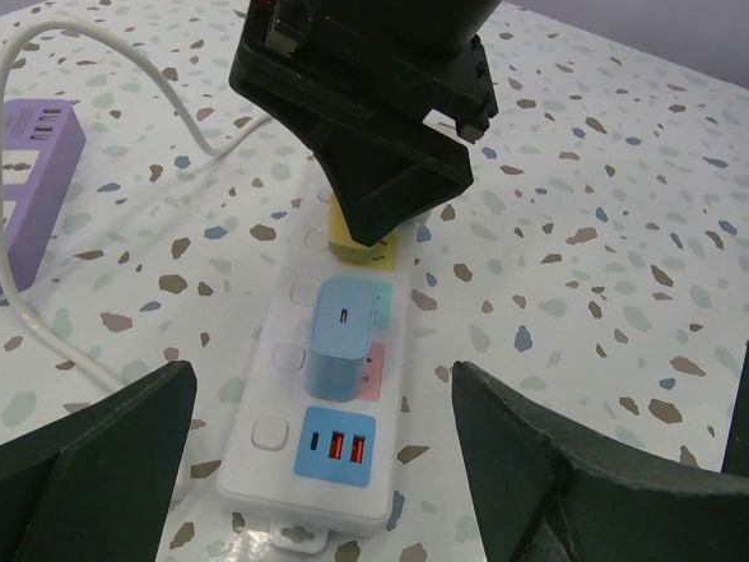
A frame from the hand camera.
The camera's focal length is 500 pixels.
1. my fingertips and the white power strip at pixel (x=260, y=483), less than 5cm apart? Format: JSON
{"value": false}
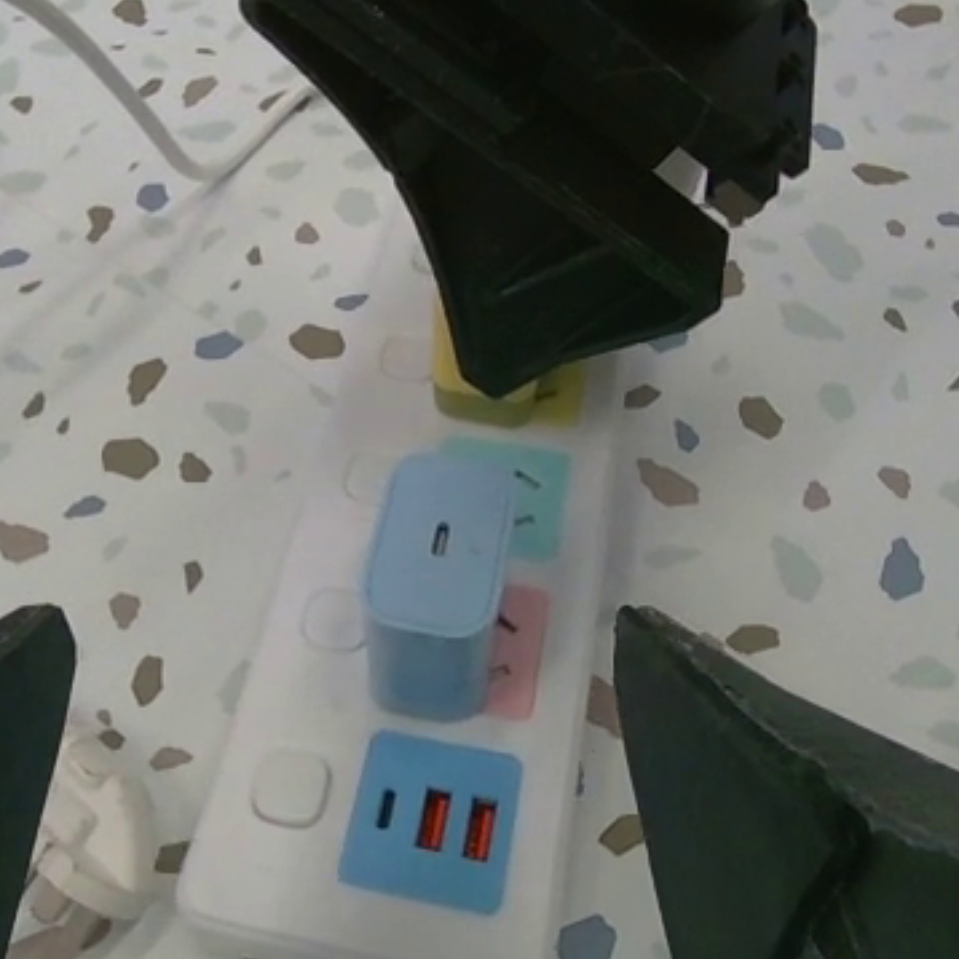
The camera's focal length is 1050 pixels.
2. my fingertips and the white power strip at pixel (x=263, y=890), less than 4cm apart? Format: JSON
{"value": false}
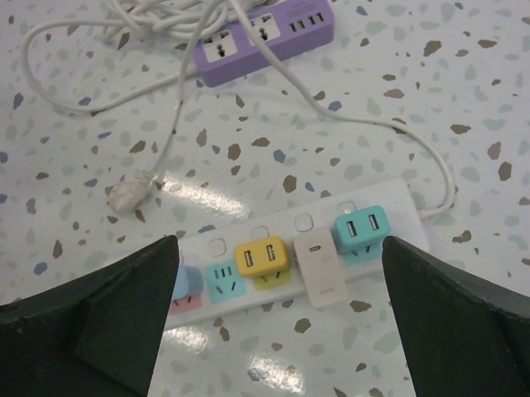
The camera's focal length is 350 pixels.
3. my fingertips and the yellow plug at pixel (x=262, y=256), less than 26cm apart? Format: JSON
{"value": true}
